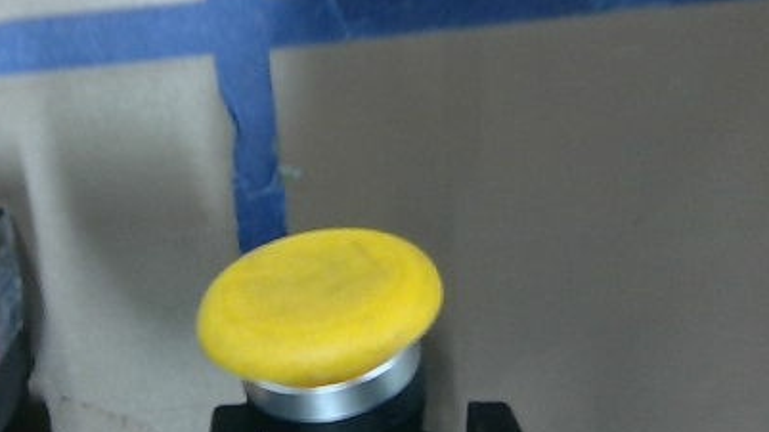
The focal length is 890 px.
Not the length, the width: how wide is the yellow button seen at (316, 306) (cm)?
Answer:
3.9 centimeters
From where this photo was taken, how far away is the yellow button seen at (316, 306) (cm)?
Answer:
14.0 centimeters
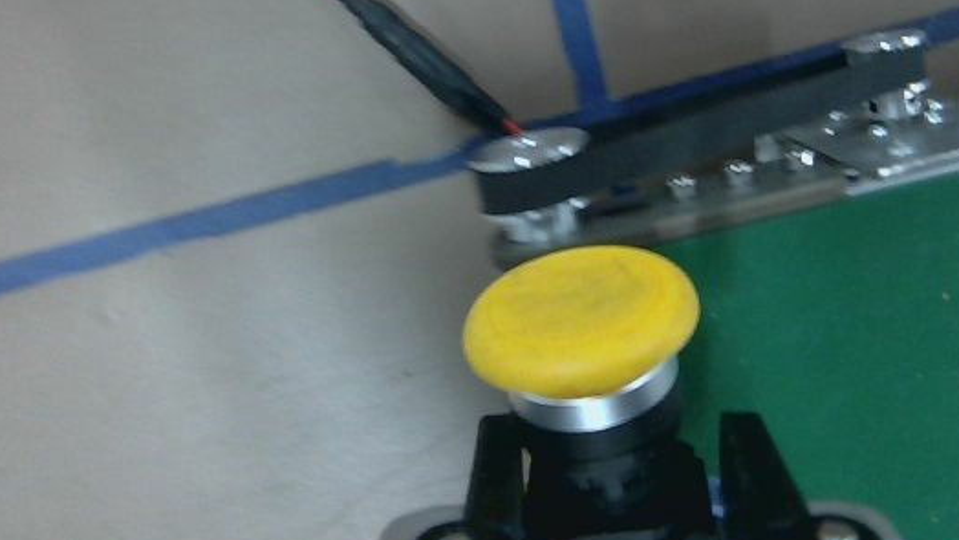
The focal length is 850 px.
From where this photo was taken, how far away is the yellow button (cm)?
Answer:
13.7 centimeters
